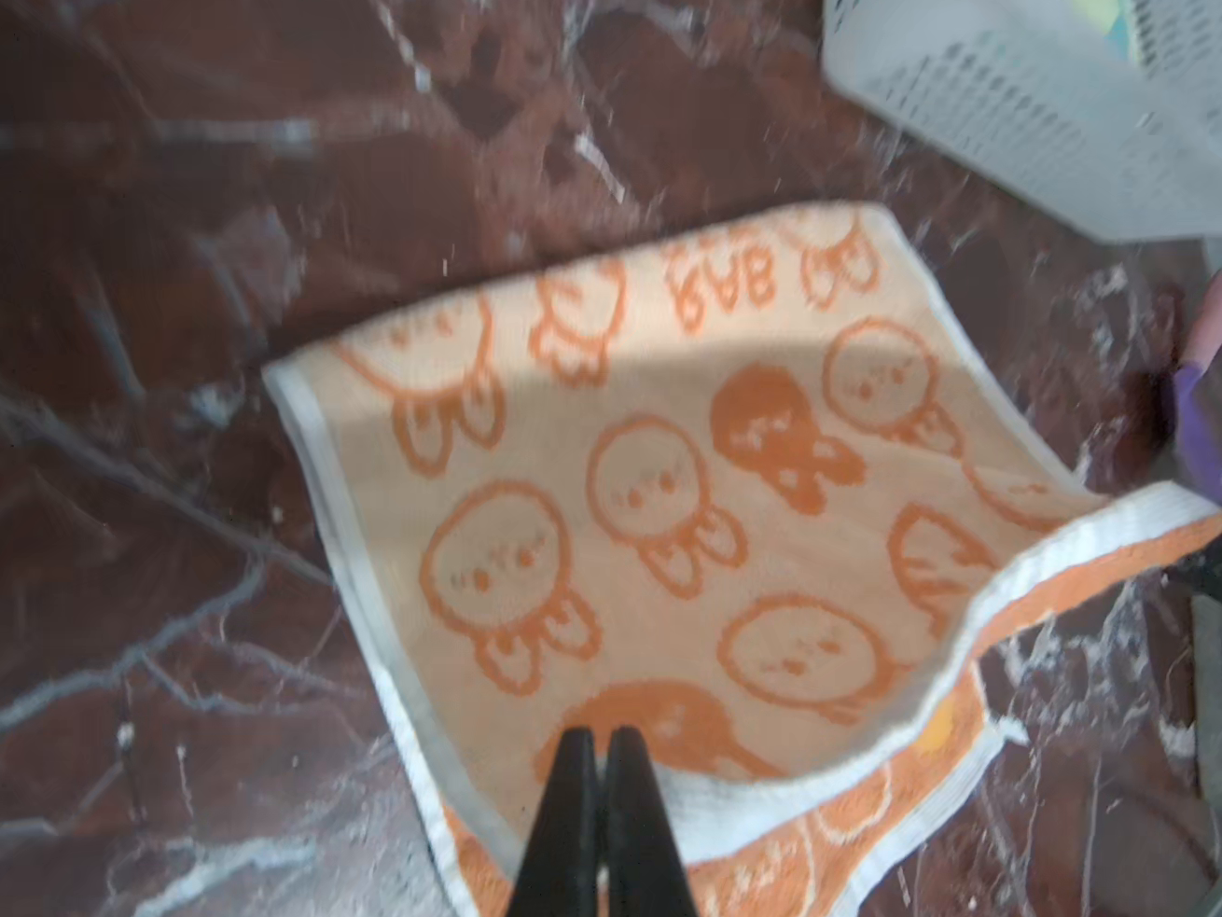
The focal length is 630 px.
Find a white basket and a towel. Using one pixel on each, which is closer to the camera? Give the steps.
White basket: at (1185, 144), depth ≈ 27.9 cm
Towel: at (694, 501), depth ≈ 22.9 cm
Depths: 22.9 < 27.9
Closer to the camera: towel
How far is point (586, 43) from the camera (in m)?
0.25
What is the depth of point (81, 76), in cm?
16.7
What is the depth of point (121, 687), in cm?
15.5
